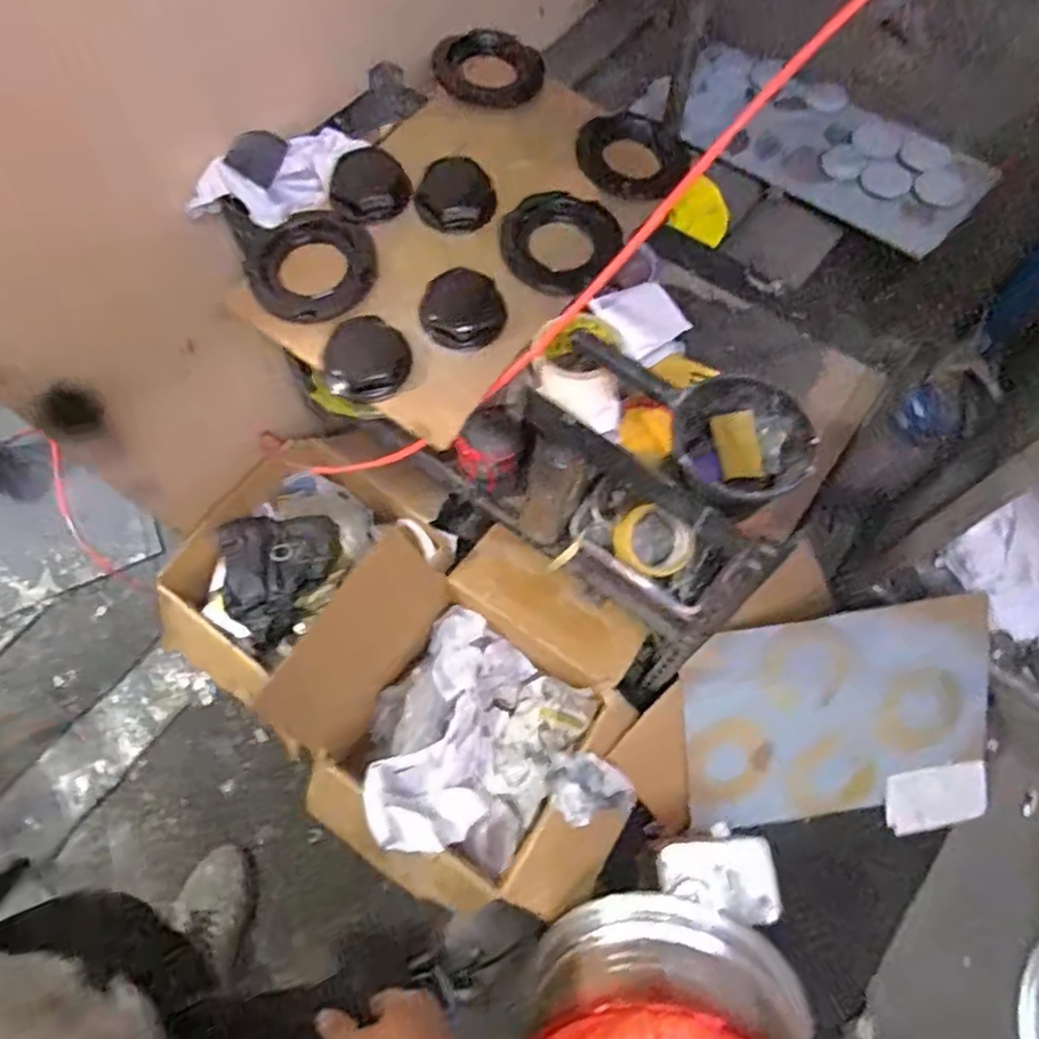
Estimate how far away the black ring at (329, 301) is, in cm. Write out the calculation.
Edge pixels: (243, 267), (378, 267)
Real size ≈ 14.8 cm
Apparent size = 378 - 243 = 135 px
Focal length ≈ 690 px
Depth = focal length · real size / apparent size = 690 · 14.8 / 135 = 75.6 cm
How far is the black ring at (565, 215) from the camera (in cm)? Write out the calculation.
Edge pixels: (499, 243), (623, 243)
Real size ≈ 14.3 cm
Apparent size = 623 - 499 = 124 px
Depth = focal length · real size / apparent size = 690 · 14.3 / 124 = 79.6 cm
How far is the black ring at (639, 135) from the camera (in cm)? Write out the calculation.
Edge pixels: (575, 155), (690, 155)
Real size ≈ 14.2 cm
Apparent size = 690 - 575 = 115 px
Depth = focal length · real size / apparent size = 690 · 14.2 / 115 = 85.2 cm
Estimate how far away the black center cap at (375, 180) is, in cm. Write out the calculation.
Edge pixels: (329, 186), (412, 186)
Real size ≈ 9.6 cm
Apparent size = 412 - 329 = 83 px
Depth = focal length · real size / apparent size = 690 · 9.6 / 83 = 79.8 cm
